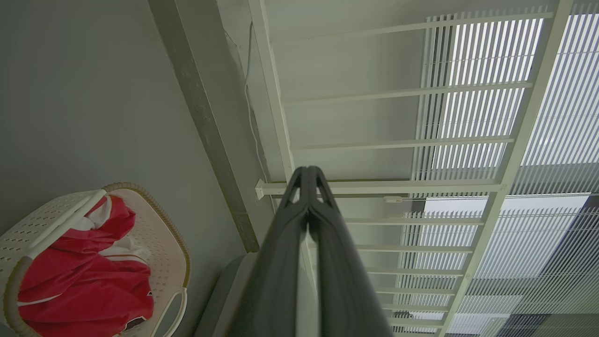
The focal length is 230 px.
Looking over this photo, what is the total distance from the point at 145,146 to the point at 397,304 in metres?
1.50

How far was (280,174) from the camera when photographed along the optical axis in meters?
1.21

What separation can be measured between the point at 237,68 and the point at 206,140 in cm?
31.6

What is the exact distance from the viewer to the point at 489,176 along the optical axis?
3.138 ft

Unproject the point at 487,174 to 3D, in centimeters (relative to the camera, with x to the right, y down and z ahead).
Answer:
(81.7, 5.7, 95.6)

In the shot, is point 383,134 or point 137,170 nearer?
point 137,170

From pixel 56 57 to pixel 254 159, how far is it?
684 millimetres

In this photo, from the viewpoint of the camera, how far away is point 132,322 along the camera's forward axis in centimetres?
38.5

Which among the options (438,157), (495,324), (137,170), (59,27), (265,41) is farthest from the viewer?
(495,324)

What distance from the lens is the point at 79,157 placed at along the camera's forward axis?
1.297 feet

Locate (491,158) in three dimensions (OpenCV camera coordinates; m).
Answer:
(0.804, -0.013, 0.925)

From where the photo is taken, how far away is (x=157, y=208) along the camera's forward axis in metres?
0.40

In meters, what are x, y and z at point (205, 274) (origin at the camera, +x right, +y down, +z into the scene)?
(-0.297, 0.366, 0.731)

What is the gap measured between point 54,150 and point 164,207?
0.27m

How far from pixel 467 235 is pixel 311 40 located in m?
1.11

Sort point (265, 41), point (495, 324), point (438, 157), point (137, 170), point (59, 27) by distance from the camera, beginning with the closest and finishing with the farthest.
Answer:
1. point (59, 27)
2. point (137, 170)
3. point (265, 41)
4. point (438, 157)
5. point (495, 324)

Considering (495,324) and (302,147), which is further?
(495,324)

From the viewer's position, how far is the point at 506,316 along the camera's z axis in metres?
1.46

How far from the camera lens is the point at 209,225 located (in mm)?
773

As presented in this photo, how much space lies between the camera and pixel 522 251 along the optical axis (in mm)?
1171

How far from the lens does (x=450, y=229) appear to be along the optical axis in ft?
3.47

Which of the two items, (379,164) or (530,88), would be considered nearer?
(530,88)

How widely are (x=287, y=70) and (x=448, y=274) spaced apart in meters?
1.23
